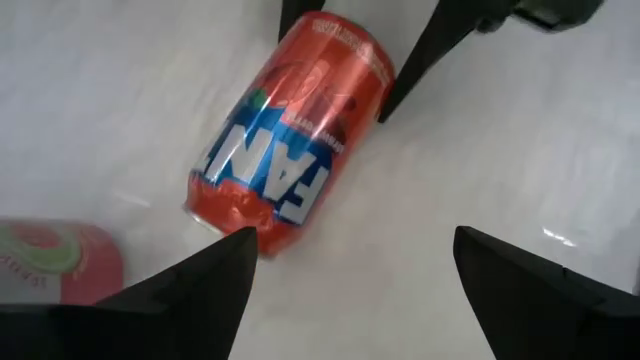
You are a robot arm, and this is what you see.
Figure out if the end effector must move up or down in its own image frame to point at the red canned beverage at x=303, y=115.
up
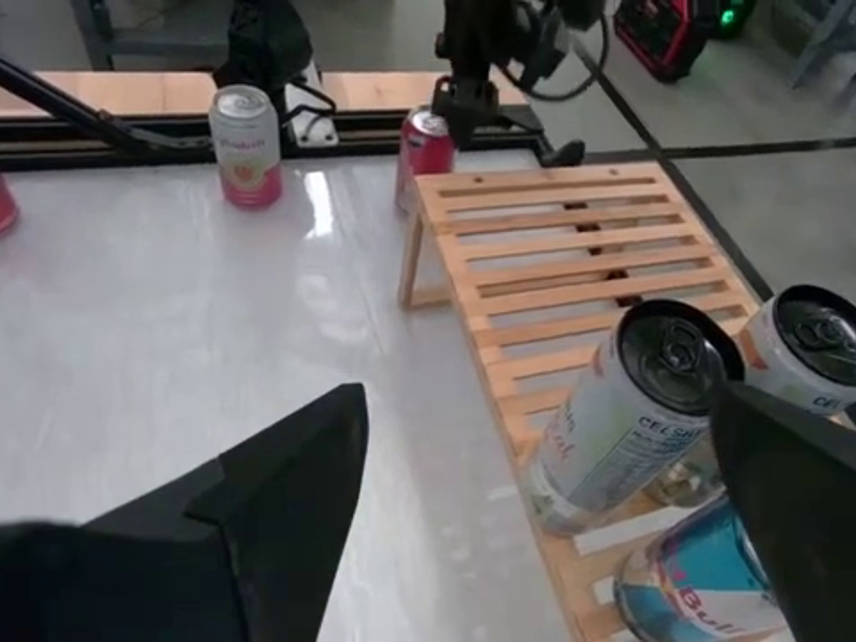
Figure out if the end effector must move up or down in its own image frame to point at the silver-and-blue canned beverage at x=691, y=582.
down
